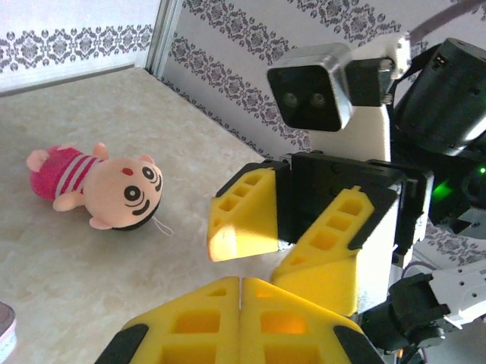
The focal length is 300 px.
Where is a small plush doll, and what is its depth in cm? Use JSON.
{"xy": [99, 186], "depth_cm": 39.6}
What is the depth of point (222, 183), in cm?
61.6
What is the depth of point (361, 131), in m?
0.17
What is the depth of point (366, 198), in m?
0.14
